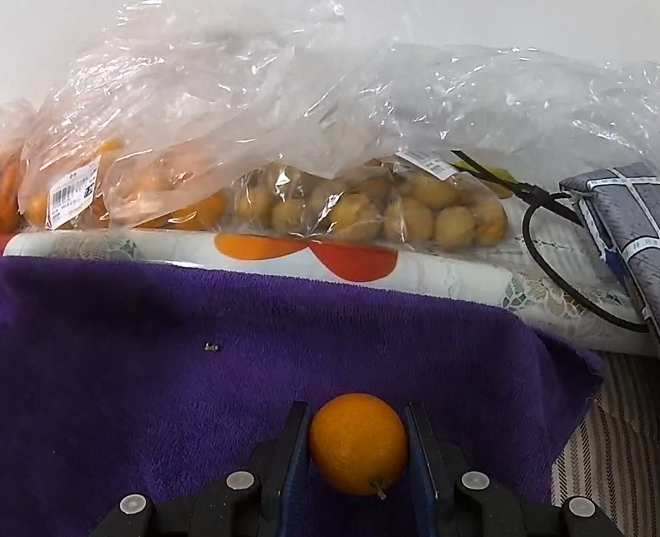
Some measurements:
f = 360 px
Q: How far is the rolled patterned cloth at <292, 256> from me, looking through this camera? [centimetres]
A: 15.0
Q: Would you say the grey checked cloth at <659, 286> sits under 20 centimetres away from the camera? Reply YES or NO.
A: YES.
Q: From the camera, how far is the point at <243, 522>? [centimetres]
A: 6.2
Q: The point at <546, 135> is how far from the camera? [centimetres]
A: 13.9
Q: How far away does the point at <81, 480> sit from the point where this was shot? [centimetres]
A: 10.6
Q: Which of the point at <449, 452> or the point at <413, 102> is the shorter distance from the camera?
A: point at <449, 452>
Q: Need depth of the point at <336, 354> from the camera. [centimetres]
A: 13.6
